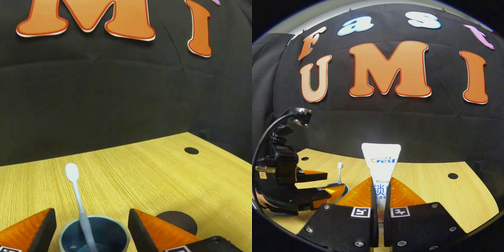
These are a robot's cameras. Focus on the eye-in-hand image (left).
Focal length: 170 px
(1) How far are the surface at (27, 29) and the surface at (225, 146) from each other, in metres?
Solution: roughly 0.839 m
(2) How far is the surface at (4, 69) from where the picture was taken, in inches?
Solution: About 10.7 in from the camera.
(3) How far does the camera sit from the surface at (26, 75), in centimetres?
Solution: It's 30.4 cm away.
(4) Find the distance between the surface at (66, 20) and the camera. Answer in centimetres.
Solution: 29.2 cm, roughly.
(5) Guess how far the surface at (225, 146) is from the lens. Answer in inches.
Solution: Maybe 25.2 in.
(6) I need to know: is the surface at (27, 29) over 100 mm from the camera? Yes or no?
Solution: Yes.
